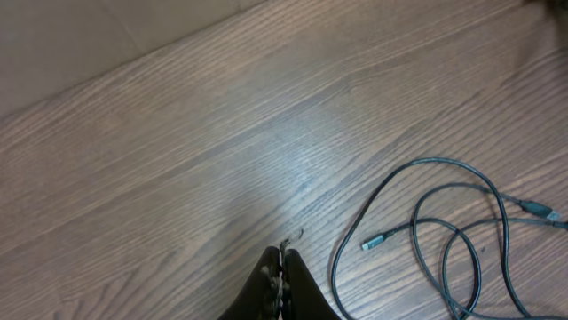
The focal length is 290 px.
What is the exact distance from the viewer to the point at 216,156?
36.7 centimetres

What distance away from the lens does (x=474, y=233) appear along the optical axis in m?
0.354

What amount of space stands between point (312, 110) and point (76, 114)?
12.21 inches

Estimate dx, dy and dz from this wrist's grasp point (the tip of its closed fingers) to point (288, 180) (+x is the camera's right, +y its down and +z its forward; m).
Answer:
(0.006, -0.010, 0.268)

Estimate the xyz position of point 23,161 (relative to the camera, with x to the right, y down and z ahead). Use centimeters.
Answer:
(-33.2, 0.1, 36.2)

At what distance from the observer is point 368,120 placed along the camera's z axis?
0.380 metres

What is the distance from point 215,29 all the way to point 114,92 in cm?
16.1

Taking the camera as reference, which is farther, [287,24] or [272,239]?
[287,24]

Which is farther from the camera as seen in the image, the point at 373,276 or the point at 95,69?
the point at 95,69

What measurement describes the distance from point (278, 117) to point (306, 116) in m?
0.037

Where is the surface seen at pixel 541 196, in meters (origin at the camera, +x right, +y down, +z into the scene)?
(0.328, 0.046, 0.364)

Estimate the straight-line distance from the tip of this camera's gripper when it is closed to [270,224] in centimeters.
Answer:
26.1

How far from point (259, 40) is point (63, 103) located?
27.4 centimetres

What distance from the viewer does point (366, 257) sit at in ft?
1.139

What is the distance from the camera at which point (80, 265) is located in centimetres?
34.0

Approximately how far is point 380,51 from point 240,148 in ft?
0.774

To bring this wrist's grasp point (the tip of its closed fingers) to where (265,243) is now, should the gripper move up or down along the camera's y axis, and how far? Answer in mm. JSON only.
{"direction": "down", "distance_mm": 66}

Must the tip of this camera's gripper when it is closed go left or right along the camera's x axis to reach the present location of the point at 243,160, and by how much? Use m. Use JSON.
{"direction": "left", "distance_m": 0.052}

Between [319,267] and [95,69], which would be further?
[95,69]

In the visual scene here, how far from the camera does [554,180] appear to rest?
0.368 meters

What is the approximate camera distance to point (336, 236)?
351mm

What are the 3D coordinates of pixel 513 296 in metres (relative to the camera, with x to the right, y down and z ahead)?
(0.272, 0.161, 0.339)

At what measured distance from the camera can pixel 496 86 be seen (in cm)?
39.2

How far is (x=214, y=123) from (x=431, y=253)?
1.039 feet

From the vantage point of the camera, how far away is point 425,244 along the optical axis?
35.1 cm
